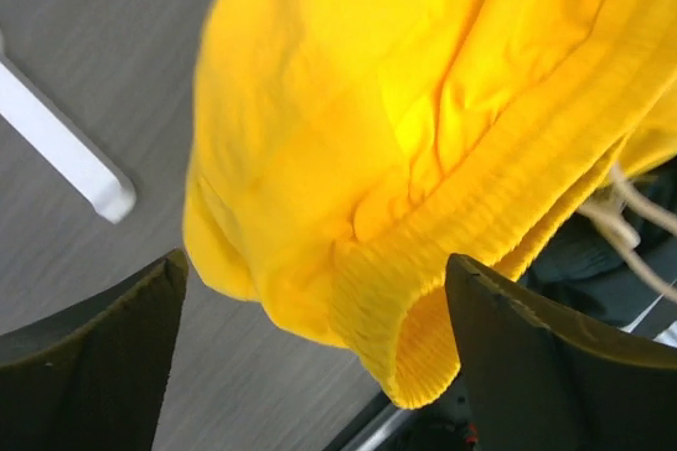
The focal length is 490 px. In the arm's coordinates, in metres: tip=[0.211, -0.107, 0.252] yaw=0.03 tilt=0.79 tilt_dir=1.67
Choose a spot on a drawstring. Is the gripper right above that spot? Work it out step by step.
Drawstring: at (601, 212)
Spot straight below the gripper: (331, 233)
Error right in the image ≈ 0.138 m
Error up in the image ≈ 0.003 m
Image right, in the arm's axes = (cos(yaw), sin(yaw)) = (cos(0.03), sin(0.03)) = (1.000, 0.030)
Image up, in the arm's axes = (-sin(yaw), cos(yaw)) = (-0.030, 1.000)
Move = error right × image right + error up × image up = 0.138 × (1.000, 0.030) + 0.003 × (-0.030, 1.000) = (0.138, 0.007) m
Goal = tip + move = (0.211, -0.107) + (0.138, 0.007) = (0.349, -0.100) m
Length of the move = √(0.138² + 0.007²) = 0.138 m
Lined up (within 0.02 m)? 0.138 ≥ 0.02, so no
